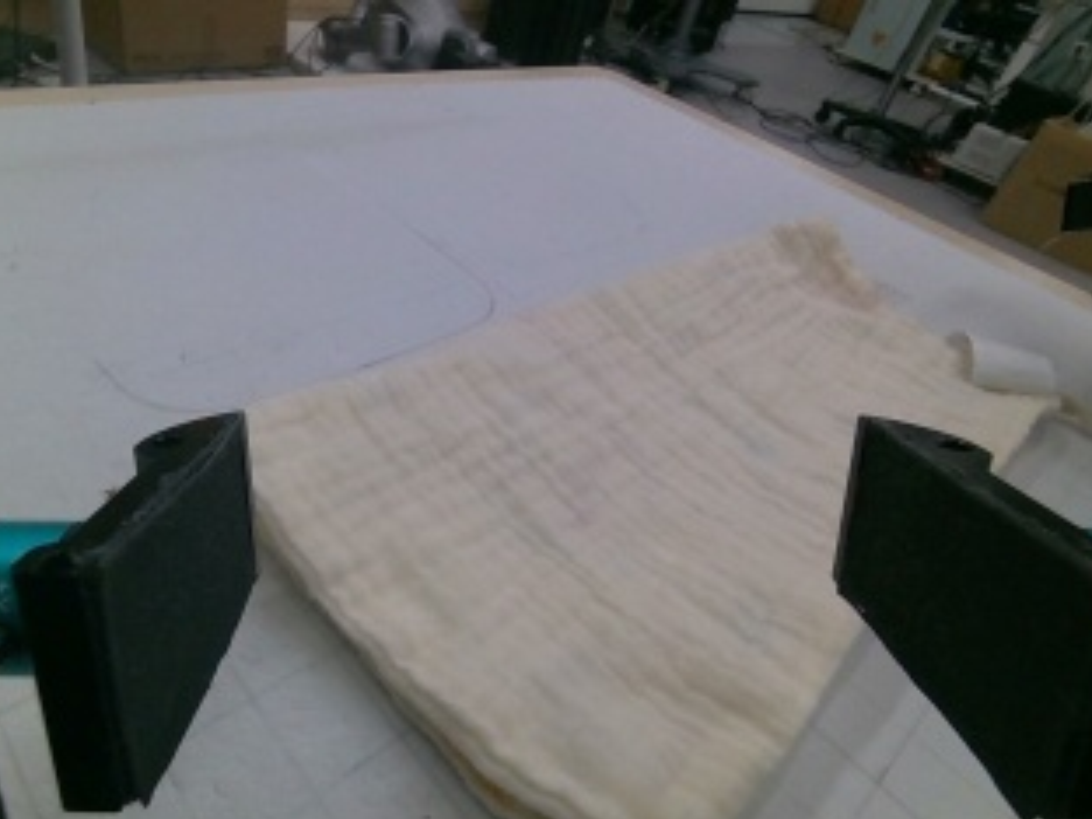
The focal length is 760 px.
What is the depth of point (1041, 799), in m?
0.065
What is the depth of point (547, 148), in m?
0.446
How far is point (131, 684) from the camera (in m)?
0.067
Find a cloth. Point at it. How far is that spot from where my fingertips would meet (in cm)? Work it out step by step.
Where the fingertips would meet: at (537, 470), depth: about 11.4 cm
Cloth: at (551, 498), depth: about 20.8 cm
Forward = object depth - fingertip depth = 20.8 - 11.4 = 9.4 cm
Right of the fingertips: about 1.2 cm
Down from the fingertips: about 1.4 cm
Distance = sqrt(forward^2 + right^2 + down^2) = sqrt(9.4^2 + 1.2^2 + 1.4^2) = 9.6 cm
